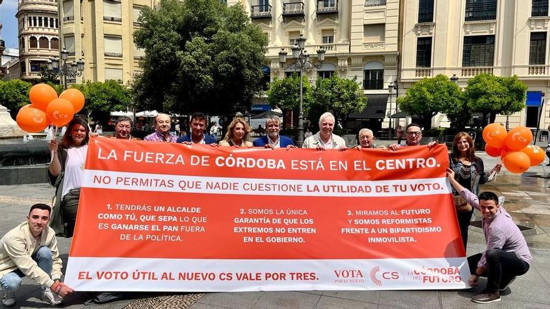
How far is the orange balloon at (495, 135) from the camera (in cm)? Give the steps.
Edge pixels: (495, 122), (495, 147)
Actual span: about 29.4 cm
Apparent span = 147 - 122 = 25 px
Focal length: about 380 px
Distance from the camera = focal length * actual span / apparent span = 380 * 29.4 / 25 = 446.9 cm
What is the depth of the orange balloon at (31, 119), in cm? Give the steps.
Edge pixels: (15, 120), (47, 120)
Actual span: about 35.1 cm
Apparent span = 47 - 15 = 32 px
Distance from the camera = focal length * actual span / apparent span = 380 * 35.1 / 32 = 416.8 cm
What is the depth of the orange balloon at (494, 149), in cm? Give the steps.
Edge pixels: (484, 148), (501, 154)
Actual span: about 21.8 cm
Apparent span = sqrt((501 - 484)^2 + (154 - 148)^2) = 18 px
Distance from the camera = focal length * actual span / apparent span = 380 * 21.8 / 18 = 460.2 cm
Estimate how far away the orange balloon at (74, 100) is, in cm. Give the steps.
Edge pixels: (64, 90), (83, 107)
Actual span: about 30.3 cm
Apparent span = sqrt((83 - 64)^2 + (107 - 90)^2) = 25 px
Distance from the camera = focal length * actual span / apparent span = 380 * 30.3 / 25 = 460.6 cm
